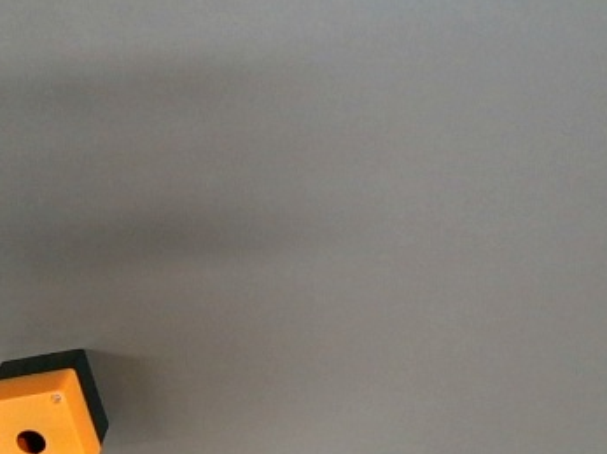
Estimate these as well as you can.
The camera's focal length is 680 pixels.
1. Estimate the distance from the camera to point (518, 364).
Around 0.559 metres.
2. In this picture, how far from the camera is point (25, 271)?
Around 0.516 metres.
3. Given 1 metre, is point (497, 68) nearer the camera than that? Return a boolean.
True
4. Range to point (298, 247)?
Around 0.518 metres.
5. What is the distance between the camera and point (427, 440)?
Around 0.581 metres.
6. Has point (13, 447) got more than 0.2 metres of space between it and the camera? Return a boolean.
True
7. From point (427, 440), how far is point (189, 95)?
Around 0.350 metres.
